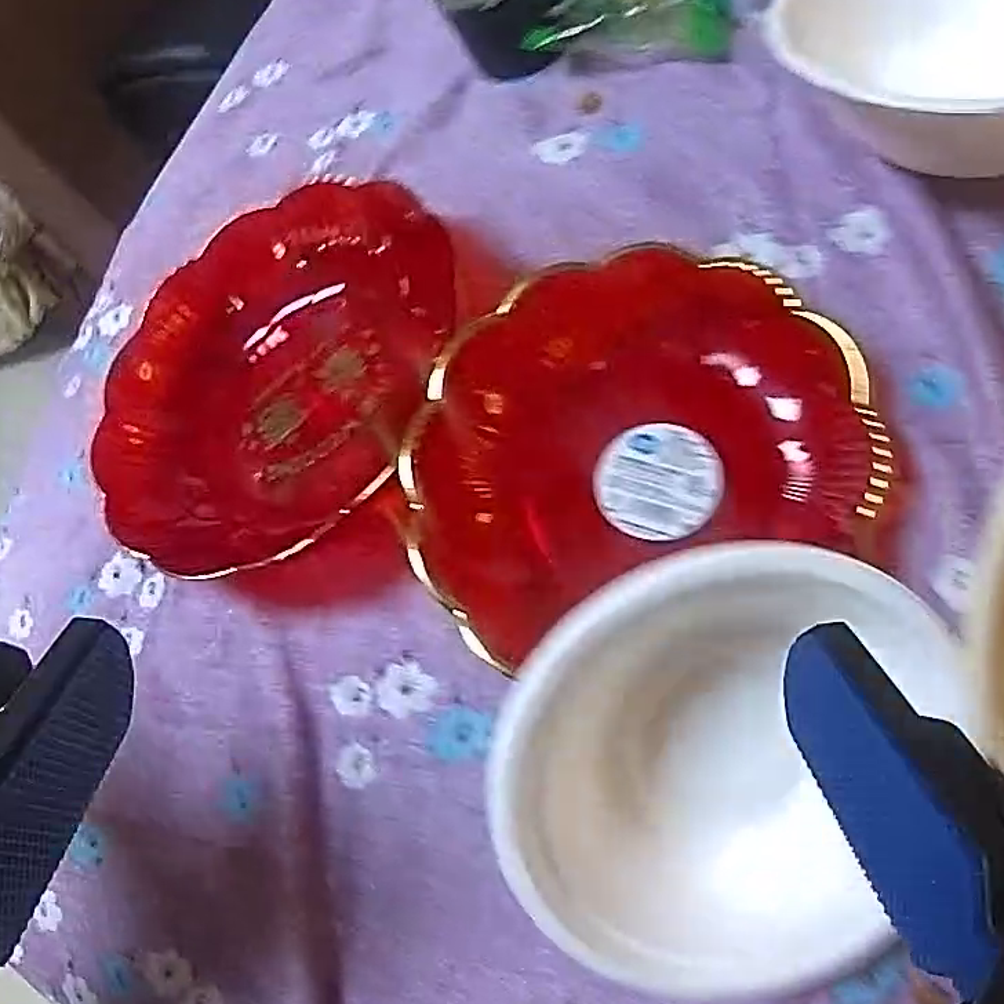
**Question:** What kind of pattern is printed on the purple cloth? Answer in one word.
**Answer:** Floral

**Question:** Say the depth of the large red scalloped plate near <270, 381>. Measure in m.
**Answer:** 0.419 metres

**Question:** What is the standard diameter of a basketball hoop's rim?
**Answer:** A standard basketball rim is 18 inches, or about 46 centimeters, in diameter.

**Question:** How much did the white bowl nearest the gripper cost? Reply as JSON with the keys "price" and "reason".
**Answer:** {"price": null, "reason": "The photo doesn't show what the bowl cost."}

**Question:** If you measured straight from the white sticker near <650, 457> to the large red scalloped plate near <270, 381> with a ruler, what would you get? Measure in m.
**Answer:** 0.200 metres

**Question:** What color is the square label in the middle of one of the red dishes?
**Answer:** The label is actually round, not square, and it is mostly white.

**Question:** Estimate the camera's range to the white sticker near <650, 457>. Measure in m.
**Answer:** 0.309 metres

